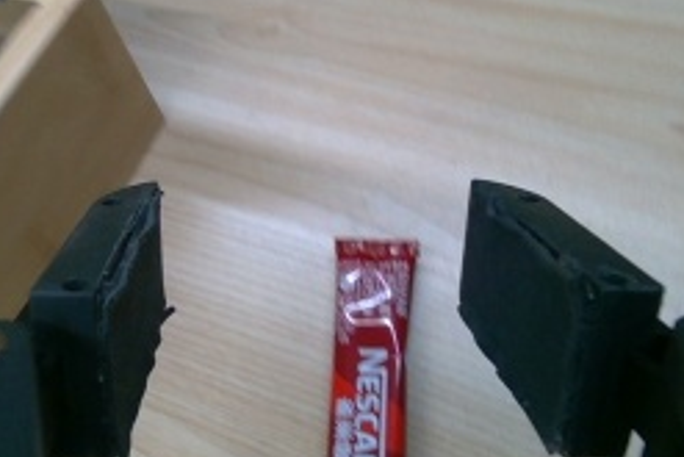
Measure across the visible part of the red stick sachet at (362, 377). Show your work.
Physical size ≈ 2.0 cm
Opposite edges: (333, 376), (402, 379)
Size in pixels = √((402 − 333)² + (379 − 376)²) = 69 px
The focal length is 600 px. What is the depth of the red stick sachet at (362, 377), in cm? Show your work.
Depth = focal length × physical size ÷ size in pixels = 600 × 2.0 ÷ 69 = 17.4 cm
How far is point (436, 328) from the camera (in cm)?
18.7
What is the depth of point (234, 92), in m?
0.249
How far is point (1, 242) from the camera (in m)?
0.183
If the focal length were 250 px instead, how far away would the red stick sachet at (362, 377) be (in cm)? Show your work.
Depth = focal length × physical size ÷ size in pixels = 250 × 2.0 ÷ 69 = 7.2 cm
